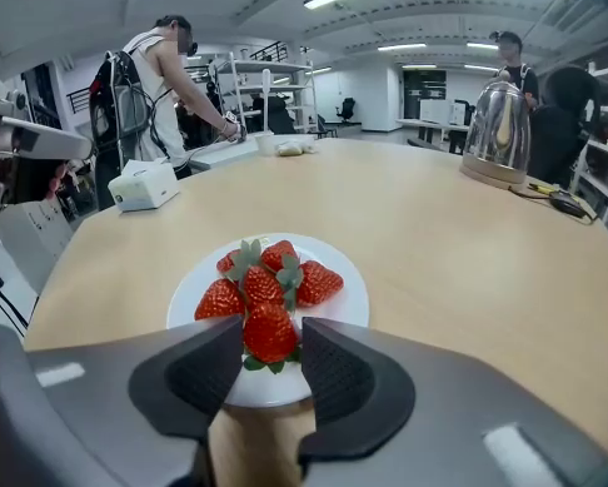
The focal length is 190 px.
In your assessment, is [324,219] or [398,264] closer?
[398,264]

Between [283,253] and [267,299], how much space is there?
0.04 metres

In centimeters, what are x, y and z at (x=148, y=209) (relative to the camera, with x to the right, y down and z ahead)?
(-32.7, -6.6, 31.4)

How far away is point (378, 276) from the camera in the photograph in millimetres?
161

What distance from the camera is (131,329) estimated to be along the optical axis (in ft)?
0.38

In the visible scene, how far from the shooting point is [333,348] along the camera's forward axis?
2.95 inches

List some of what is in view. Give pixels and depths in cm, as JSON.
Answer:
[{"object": "white plate", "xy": [344, 309], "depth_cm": 12.8}]

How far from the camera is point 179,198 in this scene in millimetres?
349

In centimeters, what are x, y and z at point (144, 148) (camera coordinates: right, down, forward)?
(-68.4, -40.7, 58.2)

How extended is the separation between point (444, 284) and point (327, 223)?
14.0cm

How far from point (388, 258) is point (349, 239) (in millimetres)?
45

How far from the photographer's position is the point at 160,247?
20.9 centimetres

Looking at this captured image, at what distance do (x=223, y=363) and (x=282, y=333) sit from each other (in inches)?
1.44

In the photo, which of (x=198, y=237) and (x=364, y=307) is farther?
(x=198, y=237)

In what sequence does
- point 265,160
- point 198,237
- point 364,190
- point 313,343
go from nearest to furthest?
point 313,343
point 198,237
point 364,190
point 265,160

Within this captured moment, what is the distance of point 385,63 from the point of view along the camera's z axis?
3887 mm

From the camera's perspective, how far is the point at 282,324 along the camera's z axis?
0.346 ft

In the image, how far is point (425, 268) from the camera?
0.532 feet
